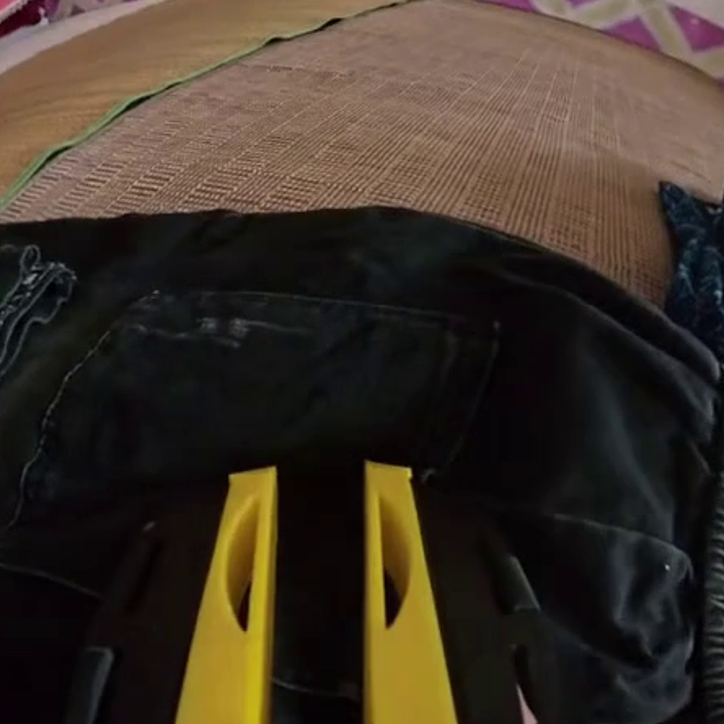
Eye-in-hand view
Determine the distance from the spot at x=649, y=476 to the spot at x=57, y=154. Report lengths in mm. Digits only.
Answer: 836
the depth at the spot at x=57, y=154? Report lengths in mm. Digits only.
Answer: 607
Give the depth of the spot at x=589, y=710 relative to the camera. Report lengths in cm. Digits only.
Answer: 15.3
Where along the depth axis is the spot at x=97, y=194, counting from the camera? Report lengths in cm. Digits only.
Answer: 50.8
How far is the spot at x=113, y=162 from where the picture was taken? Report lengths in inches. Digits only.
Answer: 22.3
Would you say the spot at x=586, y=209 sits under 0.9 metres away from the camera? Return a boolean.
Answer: true
